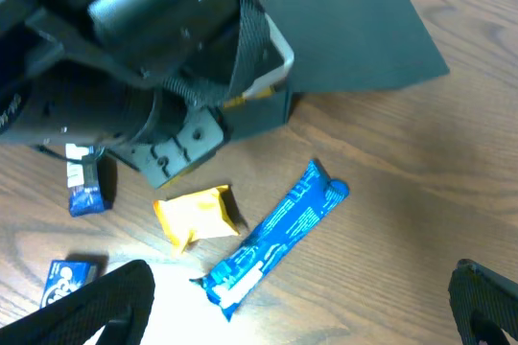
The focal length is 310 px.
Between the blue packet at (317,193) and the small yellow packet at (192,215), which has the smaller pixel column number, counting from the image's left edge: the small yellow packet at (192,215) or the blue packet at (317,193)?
the small yellow packet
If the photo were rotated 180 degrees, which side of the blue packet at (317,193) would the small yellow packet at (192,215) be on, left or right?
right
